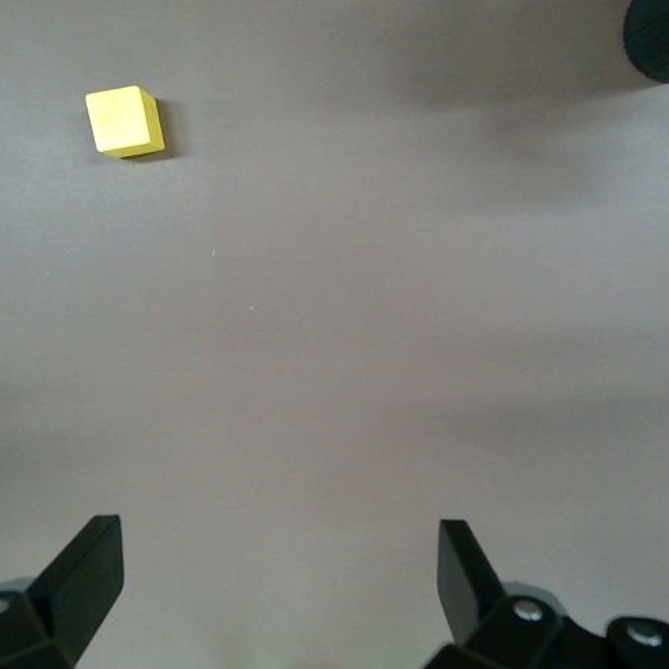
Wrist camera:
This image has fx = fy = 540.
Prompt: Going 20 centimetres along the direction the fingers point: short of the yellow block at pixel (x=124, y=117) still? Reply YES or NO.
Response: YES.

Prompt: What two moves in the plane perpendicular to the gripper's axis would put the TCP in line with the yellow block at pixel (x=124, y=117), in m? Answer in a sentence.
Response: The alignment correction needed for the yellow block at pixel (x=124, y=117) in the gripper frame is 0.159 metres left and 0.215 metres up.

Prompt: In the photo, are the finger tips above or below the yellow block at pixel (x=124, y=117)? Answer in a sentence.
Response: In the photo, the finger tips are below the yellow block at pixel (x=124, y=117).

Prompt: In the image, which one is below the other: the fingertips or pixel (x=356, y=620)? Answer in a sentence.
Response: Pixel (x=356, y=620) appears below the fingertips in the image.

